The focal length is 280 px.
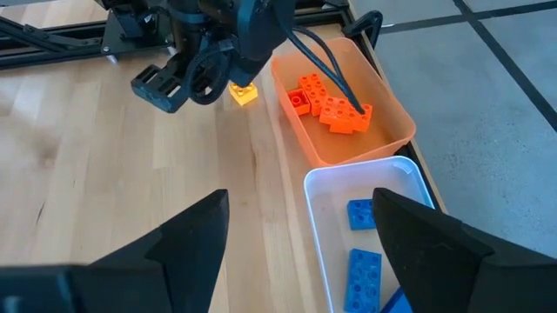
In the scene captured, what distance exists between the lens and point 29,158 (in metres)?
0.412

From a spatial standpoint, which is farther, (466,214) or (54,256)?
(466,214)

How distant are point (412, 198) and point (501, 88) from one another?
60.31 inches

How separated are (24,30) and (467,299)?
648 mm

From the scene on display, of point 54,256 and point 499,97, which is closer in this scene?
point 54,256

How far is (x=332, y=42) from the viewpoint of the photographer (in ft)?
1.356

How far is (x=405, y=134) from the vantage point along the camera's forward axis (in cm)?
34.9

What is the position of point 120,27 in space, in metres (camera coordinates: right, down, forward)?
(-0.284, -0.233, 0.505)

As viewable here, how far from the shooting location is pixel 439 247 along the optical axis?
72 millimetres

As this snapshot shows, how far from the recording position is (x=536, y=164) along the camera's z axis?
122.5 centimetres

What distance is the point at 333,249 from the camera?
13.09 inches

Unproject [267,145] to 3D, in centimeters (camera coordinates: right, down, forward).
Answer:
(-1.5, -1.5, 40.6)

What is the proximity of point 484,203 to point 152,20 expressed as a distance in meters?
1.338

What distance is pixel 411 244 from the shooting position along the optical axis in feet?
0.277

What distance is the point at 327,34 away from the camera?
51.0 cm

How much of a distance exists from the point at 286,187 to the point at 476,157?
124.2 centimetres

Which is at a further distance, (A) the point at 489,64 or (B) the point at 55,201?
(A) the point at 489,64

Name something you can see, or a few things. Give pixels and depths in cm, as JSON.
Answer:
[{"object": "orange tub", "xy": [382, 122], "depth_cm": 38.9}]
